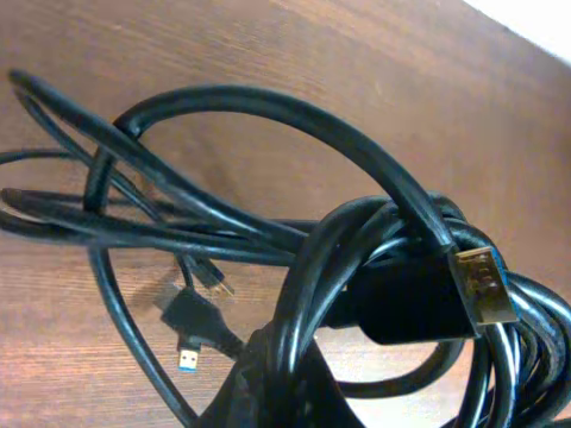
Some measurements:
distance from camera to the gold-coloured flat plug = 3.5 in
